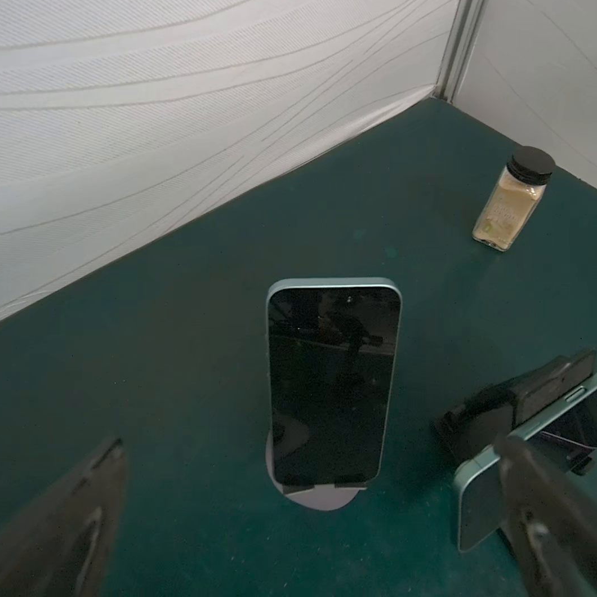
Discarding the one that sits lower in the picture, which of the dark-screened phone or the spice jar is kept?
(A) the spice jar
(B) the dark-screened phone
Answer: A
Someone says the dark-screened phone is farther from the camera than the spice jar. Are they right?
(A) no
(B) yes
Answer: A
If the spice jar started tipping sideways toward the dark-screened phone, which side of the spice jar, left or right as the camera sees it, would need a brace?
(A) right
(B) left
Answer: B
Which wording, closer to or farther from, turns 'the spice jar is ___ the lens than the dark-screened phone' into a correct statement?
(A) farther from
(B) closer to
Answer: A
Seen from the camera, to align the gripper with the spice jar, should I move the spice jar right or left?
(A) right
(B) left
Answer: B
